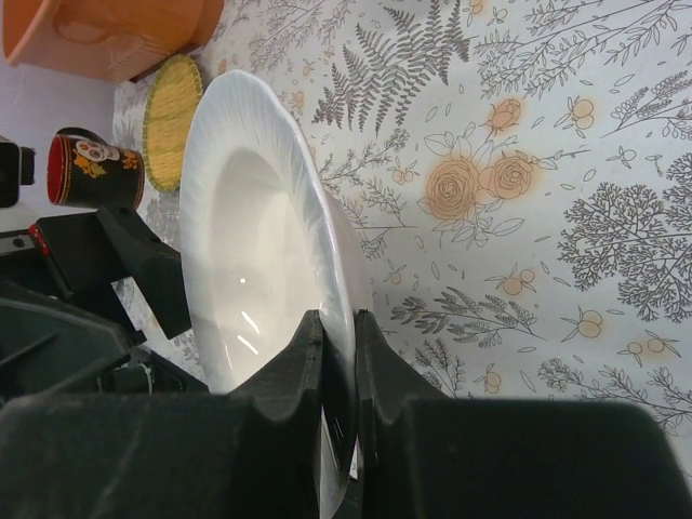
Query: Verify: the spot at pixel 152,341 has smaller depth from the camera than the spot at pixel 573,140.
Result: nope
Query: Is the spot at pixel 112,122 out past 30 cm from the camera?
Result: yep
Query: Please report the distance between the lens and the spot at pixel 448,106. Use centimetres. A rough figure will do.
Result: approximately 29 cm
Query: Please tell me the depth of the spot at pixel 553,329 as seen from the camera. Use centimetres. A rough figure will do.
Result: approximately 24 cm
